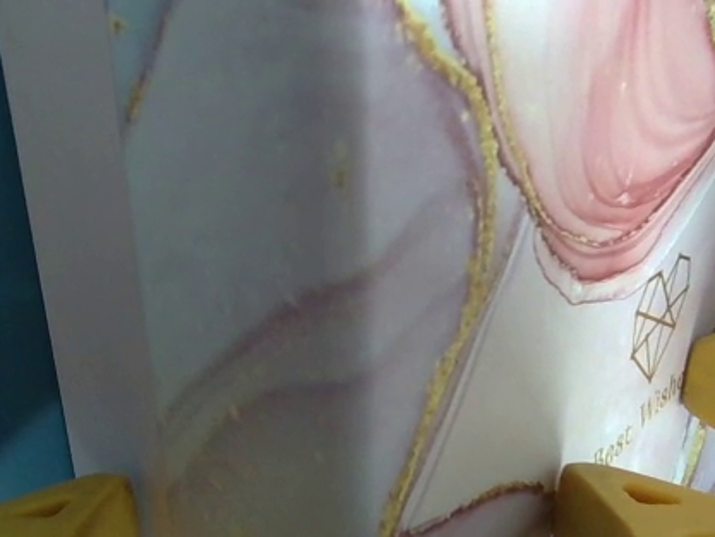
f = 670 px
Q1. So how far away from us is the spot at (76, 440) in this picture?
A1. It's 0.100 m away.

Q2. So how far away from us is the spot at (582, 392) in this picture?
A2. It's 0.090 m away.

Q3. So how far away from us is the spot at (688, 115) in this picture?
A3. It's 0.097 m away.

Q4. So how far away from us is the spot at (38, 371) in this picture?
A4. It's 0.103 m away.

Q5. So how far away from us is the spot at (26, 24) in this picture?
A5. It's 0.077 m away.

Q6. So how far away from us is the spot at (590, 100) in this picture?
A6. It's 0.074 m away.

